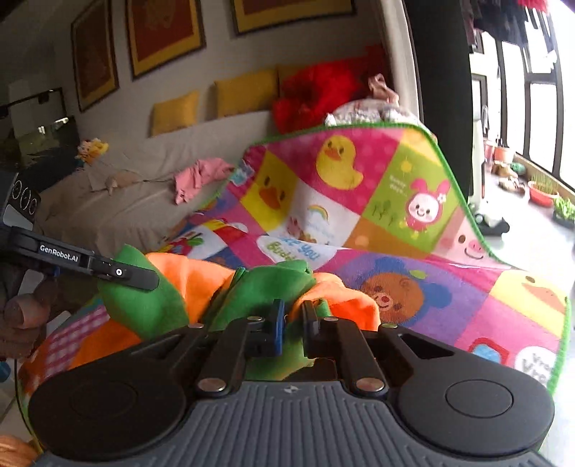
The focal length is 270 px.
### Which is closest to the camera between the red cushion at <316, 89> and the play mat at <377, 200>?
The play mat

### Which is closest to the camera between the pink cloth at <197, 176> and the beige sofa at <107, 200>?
The pink cloth

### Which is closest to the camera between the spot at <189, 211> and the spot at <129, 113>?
The spot at <189, 211>

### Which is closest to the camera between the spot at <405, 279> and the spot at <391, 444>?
The spot at <391, 444>

